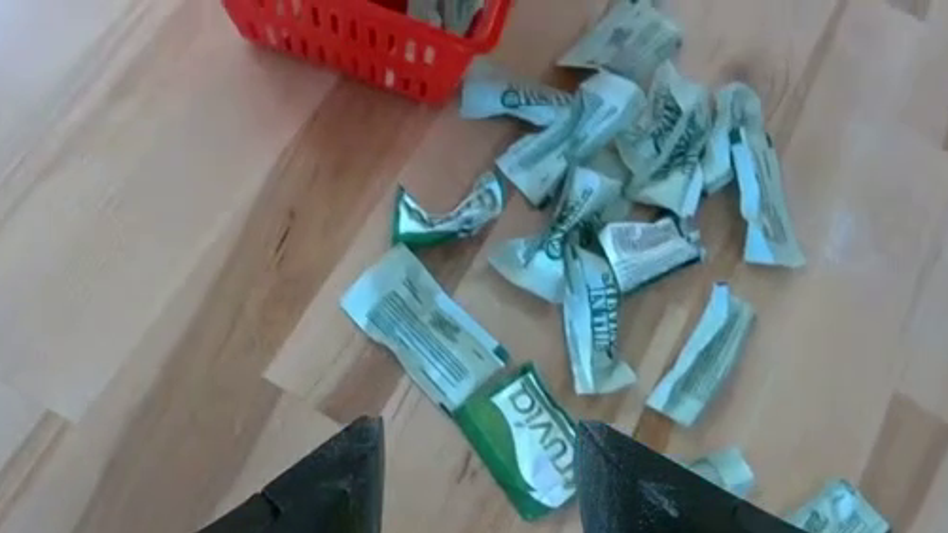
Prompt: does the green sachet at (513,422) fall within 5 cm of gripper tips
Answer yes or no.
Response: No

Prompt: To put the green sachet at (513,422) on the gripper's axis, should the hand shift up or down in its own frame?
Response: The gripper should go down.

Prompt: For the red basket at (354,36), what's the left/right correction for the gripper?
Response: It comes to 0.039 m to the left.

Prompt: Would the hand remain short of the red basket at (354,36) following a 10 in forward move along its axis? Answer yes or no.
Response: No

